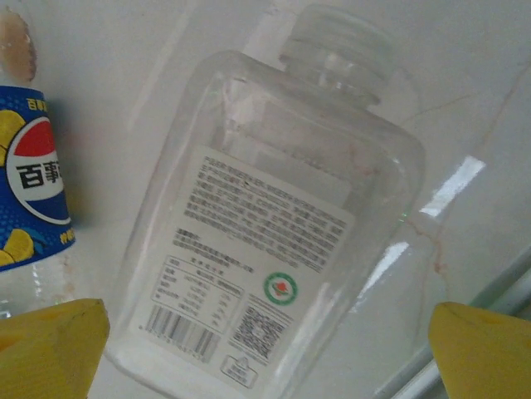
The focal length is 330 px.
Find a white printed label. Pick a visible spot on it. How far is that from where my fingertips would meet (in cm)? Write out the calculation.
Where the fingertips would meet: at (268, 316), depth ≈ 9.4 cm
White printed label: at (250, 244), depth ≈ 11.6 cm
Forward = object depth - fingertip depth = 11.6 - 9.4 = 2.2 cm
Right of the fingertips ≈ -0.6 cm
Down from the fingertips ≈ -1.8 cm
Total distance = √(forward² + right² + down²) = √(2.2² + (-0.6)² + (-1.8)²) = 2.9 cm
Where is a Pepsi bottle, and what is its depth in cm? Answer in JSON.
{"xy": [36, 229], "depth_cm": 14.4}
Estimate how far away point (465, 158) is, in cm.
14.1
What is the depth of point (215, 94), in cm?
10.3
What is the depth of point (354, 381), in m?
0.17
